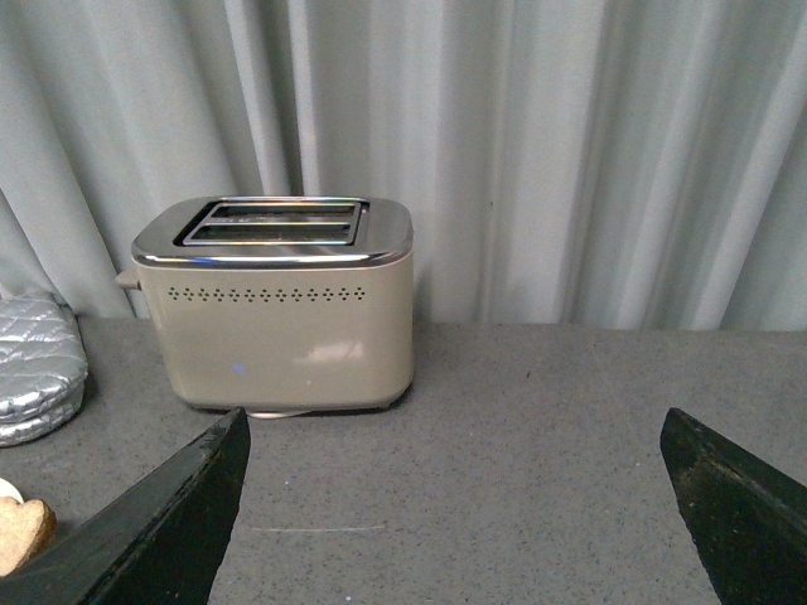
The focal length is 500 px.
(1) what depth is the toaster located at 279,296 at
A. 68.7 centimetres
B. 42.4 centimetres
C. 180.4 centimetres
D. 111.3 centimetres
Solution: B
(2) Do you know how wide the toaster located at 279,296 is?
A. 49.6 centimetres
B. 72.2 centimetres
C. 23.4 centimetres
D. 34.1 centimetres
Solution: C
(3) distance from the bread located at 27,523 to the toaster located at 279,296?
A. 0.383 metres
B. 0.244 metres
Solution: B
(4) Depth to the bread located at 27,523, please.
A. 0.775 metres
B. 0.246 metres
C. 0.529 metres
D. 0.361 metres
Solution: D
